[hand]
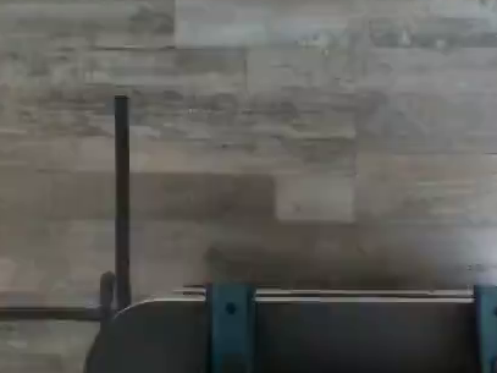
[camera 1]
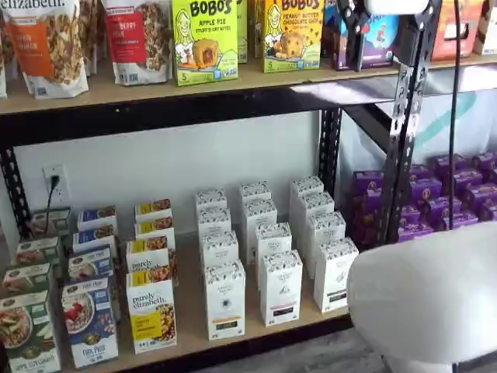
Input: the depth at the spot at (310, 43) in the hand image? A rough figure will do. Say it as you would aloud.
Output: Ninety-nine centimetres.
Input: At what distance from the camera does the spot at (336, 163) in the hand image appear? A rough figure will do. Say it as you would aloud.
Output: Ninety-eight centimetres.
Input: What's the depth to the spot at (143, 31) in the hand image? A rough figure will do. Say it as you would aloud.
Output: One hundred two centimetres.
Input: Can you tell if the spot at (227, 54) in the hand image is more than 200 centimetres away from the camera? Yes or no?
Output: No.
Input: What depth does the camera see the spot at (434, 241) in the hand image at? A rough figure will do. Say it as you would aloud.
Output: Ninety-seven centimetres.
